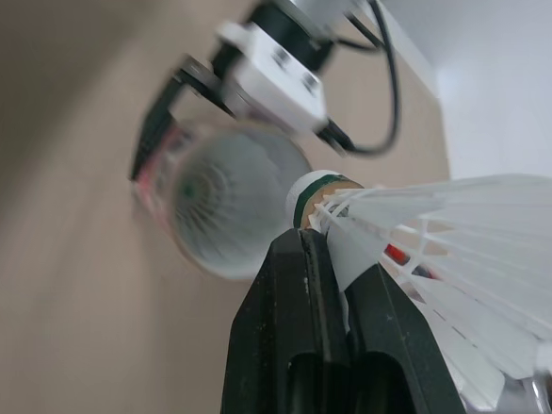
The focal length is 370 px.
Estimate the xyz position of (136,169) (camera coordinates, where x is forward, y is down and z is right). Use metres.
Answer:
(0.233, -0.024, -0.088)

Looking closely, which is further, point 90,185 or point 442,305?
point 90,185

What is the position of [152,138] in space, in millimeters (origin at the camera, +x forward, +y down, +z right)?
(224, -42, -75)

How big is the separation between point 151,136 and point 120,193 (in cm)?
5.9

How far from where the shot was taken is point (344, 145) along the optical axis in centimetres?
21.7

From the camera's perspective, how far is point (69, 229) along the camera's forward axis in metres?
0.23

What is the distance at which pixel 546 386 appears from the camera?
0.37 meters

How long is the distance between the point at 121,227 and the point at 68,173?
48mm

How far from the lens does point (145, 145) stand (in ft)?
0.74

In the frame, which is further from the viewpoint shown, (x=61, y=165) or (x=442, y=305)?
(x=61, y=165)

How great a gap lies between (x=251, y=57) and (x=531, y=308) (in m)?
0.14

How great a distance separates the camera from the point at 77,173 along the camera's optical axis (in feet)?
0.80

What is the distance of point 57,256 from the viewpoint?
0.22m

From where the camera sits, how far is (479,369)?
0.311 feet

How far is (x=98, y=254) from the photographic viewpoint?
0.24m

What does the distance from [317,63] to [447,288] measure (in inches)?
7.02

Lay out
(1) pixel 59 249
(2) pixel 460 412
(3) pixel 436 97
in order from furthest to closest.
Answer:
1. (3) pixel 436 97
2. (1) pixel 59 249
3. (2) pixel 460 412
